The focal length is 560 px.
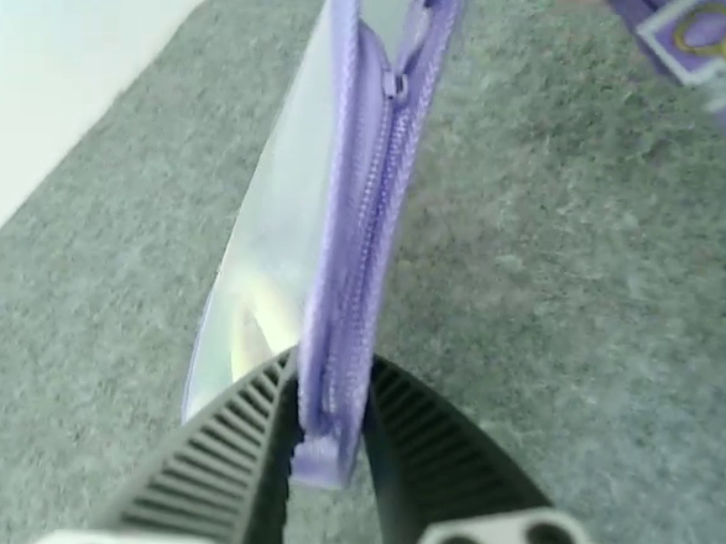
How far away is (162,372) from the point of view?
0.990ft

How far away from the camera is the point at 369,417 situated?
0.11 meters

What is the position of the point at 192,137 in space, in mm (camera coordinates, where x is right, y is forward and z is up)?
(-124, 404, 97)

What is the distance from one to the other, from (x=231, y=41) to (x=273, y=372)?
40.3 cm

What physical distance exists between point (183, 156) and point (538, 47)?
24.4 centimetres

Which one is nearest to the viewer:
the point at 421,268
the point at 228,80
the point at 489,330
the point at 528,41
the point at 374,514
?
the point at 374,514

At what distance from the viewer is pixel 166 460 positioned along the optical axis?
90 millimetres

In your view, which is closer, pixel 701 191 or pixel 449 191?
pixel 701 191

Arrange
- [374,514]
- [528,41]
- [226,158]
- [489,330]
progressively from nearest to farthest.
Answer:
1. [374,514]
2. [489,330]
3. [528,41]
4. [226,158]

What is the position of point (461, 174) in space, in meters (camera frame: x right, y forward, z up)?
(0.051, 0.290, 0.050)

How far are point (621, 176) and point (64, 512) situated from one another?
314 millimetres

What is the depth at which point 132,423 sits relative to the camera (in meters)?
0.29

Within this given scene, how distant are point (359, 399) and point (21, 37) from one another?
440 millimetres

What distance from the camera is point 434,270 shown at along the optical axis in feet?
0.88

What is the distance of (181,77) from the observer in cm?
45.4

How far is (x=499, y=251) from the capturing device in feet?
0.85

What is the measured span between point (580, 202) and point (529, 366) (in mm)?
82

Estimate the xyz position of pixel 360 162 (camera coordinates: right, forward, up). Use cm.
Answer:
(0.0, 10.9, 2.1)

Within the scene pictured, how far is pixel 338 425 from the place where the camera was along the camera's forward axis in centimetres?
11.3

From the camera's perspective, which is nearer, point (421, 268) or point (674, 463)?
point (674, 463)

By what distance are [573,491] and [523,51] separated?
23.5cm

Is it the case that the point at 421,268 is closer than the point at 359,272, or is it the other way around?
the point at 359,272

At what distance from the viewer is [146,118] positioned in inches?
17.42
